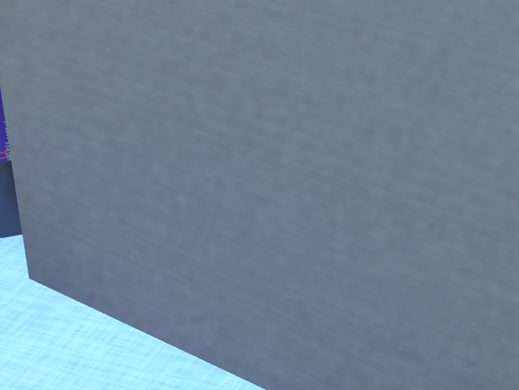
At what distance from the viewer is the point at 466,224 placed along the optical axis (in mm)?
397

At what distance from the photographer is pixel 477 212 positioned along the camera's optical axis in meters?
0.39

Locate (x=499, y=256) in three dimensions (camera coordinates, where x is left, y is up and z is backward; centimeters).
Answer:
(-7.4, -1.9, -39.3)

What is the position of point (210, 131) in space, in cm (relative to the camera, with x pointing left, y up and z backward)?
(1.8, 2.3, -45.9)

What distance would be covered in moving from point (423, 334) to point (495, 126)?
0.282ft

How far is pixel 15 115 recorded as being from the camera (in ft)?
1.76

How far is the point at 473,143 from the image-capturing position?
15.09 inches

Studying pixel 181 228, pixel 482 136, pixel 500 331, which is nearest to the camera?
pixel 482 136

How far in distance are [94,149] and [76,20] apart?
0.05 meters

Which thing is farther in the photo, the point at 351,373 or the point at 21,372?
the point at 21,372

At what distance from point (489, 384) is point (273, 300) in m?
0.09

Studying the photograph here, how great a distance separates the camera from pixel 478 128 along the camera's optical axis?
0.38 meters

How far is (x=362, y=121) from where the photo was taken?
1.342ft

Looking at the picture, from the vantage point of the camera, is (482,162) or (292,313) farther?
(292,313)

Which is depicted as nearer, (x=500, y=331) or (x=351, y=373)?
(x=500, y=331)

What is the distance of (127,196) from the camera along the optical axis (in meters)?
0.51

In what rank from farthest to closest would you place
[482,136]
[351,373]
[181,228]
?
[181,228] → [351,373] → [482,136]

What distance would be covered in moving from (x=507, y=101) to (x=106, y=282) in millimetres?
227

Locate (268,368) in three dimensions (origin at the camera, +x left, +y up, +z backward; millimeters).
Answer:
(-4, -67, -489)

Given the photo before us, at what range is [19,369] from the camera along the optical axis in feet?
1.69

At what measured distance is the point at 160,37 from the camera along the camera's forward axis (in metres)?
0.46

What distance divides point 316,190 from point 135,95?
87mm

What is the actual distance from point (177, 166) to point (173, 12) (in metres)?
0.06
